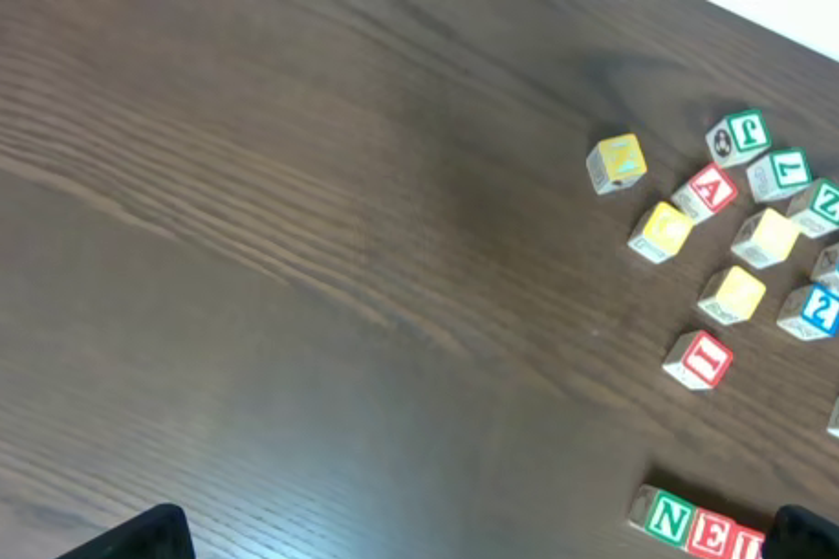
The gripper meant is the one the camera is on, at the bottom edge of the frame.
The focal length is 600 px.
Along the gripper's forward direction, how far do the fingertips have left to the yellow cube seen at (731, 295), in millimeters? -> The approach depth from the fingertips to the yellow cube seen at (731, 295) is about 322 millimeters.
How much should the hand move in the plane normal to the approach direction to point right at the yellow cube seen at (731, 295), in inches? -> The in-plane displacement from the gripper axis to the yellow cube seen at (731, 295) amounts to 7 inches right and 4 inches down.
